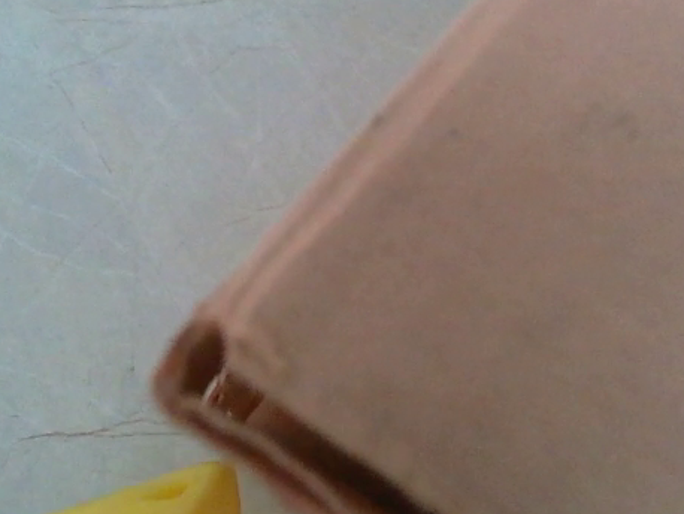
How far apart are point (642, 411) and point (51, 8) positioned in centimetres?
15.7

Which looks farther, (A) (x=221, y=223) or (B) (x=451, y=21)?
(B) (x=451, y=21)

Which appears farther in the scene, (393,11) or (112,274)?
(393,11)

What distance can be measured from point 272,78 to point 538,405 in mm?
97

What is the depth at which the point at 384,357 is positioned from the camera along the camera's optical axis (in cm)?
11.2

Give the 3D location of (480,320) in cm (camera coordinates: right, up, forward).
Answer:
(2.7, -1.3, 11.5)

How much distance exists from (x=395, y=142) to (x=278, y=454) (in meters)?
0.073

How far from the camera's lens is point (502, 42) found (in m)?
0.146

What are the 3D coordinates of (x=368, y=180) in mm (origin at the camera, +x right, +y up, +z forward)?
(6, 17, 132)

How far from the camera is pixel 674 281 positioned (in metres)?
0.121

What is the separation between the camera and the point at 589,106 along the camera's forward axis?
132 millimetres

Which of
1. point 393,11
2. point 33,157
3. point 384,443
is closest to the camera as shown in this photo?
point 384,443

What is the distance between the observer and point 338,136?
0.144 metres

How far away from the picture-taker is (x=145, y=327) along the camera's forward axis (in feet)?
0.402

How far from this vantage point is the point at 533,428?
0.359 feet

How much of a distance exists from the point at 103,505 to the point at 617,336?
9.7 cm

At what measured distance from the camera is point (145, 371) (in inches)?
4.72
